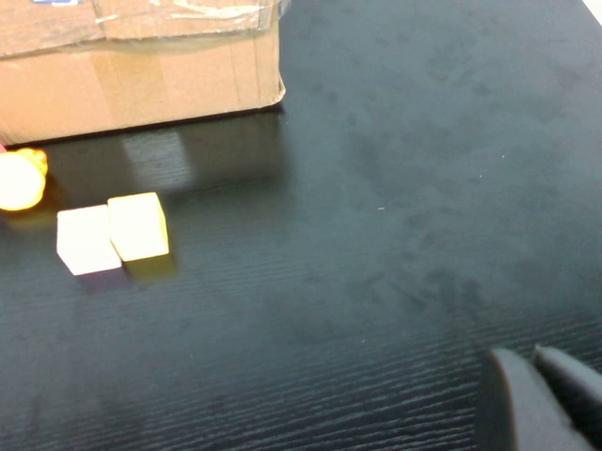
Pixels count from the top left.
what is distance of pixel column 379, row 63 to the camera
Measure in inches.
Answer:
Pixel column 379, row 63 sits about 22.8 in away.
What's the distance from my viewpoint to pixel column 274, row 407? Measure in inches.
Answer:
About 15.5 in.
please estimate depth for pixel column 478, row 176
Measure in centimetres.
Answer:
Around 50.2 cm.
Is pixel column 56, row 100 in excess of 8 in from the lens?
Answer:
yes
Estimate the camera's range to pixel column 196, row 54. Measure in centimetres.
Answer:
Depth: 47.0 cm.
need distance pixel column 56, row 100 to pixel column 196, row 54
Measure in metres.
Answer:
0.125 m
